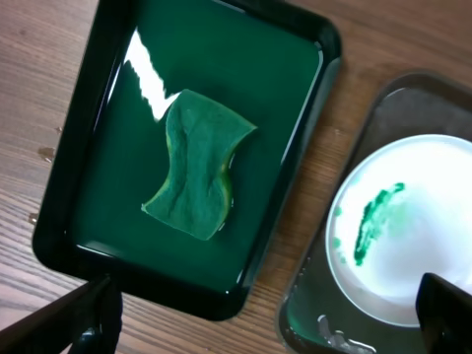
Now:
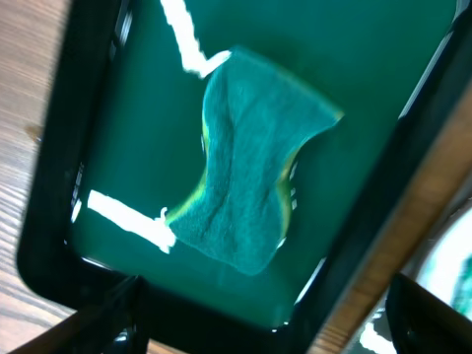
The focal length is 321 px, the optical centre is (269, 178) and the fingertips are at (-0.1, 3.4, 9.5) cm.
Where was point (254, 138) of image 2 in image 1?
[200, 143]
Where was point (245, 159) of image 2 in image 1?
[195, 158]
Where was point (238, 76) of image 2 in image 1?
[188, 104]
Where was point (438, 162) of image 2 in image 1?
[327, 156]
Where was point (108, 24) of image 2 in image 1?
[102, 81]
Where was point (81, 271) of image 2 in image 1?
[77, 255]
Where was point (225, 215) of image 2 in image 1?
[184, 198]
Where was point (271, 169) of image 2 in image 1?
[212, 163]
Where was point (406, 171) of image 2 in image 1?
[299, 158]
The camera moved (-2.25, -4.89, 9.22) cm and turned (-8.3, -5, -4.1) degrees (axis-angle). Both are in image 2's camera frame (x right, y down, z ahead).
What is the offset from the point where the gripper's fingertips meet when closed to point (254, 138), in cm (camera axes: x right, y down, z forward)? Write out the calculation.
Match in image 1: (200, 143)
Lens distortion: small
With the camera's turn undone = (200, 143) rotated by (8.3, 5, 4.1) degrees = (232, 92)
Disparity in y = 92 − 138 = -46 px
Pixels from centre = 92 − 178 = -86 px
Depth = (focal length × move down − pixels from centre × move ahead) / disparity = (321 × (-4.89) − (-86) × 9.22) / (-46) = (-1569.69 − (-792.92)) / (-46) = -776.77 / (-46) = 16.9 cm
Right of the camera = (x − centre x) × depth / focal length = (254 − 269) × 16.9 / 321 = -0.8 cm
Down from the camera = (y − centre y) × depth / focal length = (138 − 178) × 16.9 / 321 = -2.1 cm
From the fingertips = (right, down, depth) − fingertips = (-0.8, -2.1, 16.9) − (-0.1, 3.4, 9.5) = (-0.7, -5.5, 7.4) cm
Would closing now pinch that exact spot? no
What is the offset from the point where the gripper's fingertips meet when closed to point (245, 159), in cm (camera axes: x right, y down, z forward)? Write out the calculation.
Match in image 1: (195, 158)
Lens distortion: small
With the camera's turn undone = (195, 158) rotated by (8.3, 5, 4.1) degrees = (226, 107)
Disparity in y = 107 − 159 = -52 px
Pixels from centre = 107 − 178 = -71 px
Depth = (focal length × move down − pixels from centre × move ahead) / disparity = (321 × (-4.89) − (-71) × 9.22) / (-52) = (-1569.69 − (-654.62)) / (-52) = -915.07 / (-52) = 17.6 cm
Right of the camera = (x − centre x) × depth / focal length = (245 − 269) × 17.6 / 321 = -1.3 cm
Down from the camera = (y − centre y) × depth / focal length = (159 − 178) × 17.6 / 321 = -1.0 cm
From the fingertips = (right, down, depth) − fingertips = (-1.3, -1.0, 17.6) − (-0.1, 3.4, 9.5) = (-1.2, -4.4, 8.1) cm
Would closing now pinch that exact spot? no
